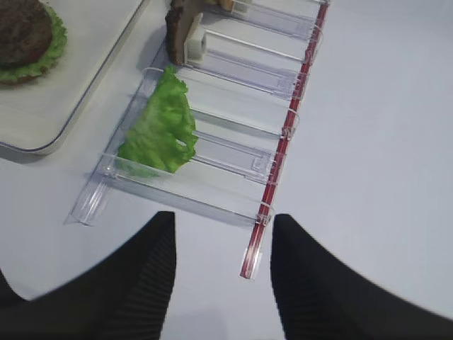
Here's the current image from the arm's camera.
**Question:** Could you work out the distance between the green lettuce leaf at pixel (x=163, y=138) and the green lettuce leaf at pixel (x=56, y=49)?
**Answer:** roughly 0.182 m

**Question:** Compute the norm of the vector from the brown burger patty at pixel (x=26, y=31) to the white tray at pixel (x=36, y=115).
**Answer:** I get 0.092 m.

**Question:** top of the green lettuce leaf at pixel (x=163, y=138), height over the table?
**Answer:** Its top is 0.092 m up.

